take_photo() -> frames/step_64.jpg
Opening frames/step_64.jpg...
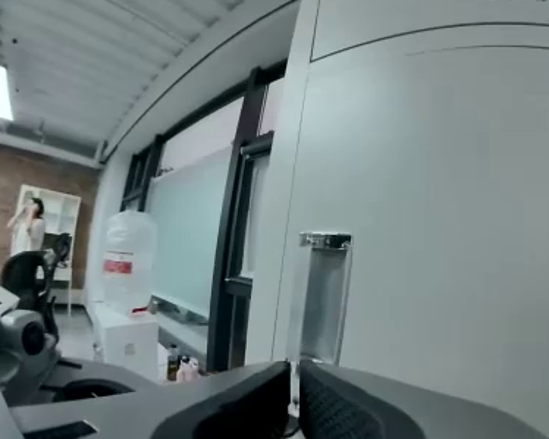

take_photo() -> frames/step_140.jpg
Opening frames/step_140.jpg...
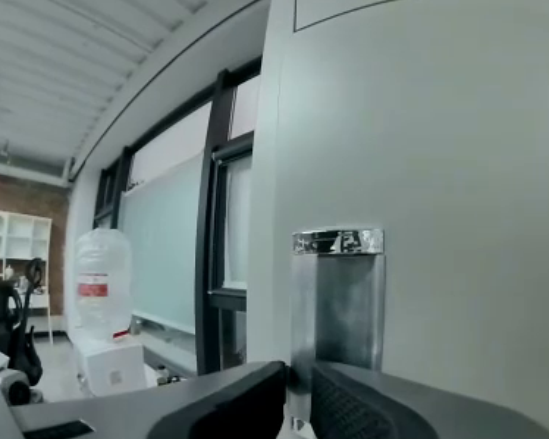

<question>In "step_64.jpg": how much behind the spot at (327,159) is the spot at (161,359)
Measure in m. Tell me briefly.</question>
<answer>It's 1.06 meters farther away.</answer>
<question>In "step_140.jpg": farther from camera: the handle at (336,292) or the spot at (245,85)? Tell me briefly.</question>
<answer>My answer is the spot at (245,85).</answer>
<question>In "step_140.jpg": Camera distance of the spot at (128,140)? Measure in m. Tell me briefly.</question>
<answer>The camera is 2.34 meters from the spot at (128,140).</answer>
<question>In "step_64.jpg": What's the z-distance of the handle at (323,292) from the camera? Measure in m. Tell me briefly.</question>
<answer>Looks like 0.14 meters.</answer>
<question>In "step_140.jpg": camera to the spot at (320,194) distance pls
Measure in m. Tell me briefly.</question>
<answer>Maybe 0.13 meters.</answer>
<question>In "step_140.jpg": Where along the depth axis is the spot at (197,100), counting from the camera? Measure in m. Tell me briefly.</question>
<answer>Looks like 1.76 meters.</answer>
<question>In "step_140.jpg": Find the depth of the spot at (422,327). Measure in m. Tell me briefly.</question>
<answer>Roughly 0.09 meters.</answer>
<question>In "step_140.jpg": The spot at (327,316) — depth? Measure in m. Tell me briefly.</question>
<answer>Around 0.10 meters.</answer>
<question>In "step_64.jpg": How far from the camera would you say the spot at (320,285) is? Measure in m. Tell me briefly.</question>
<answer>Roughly 0.15 meters from the viewpoint.</answer>
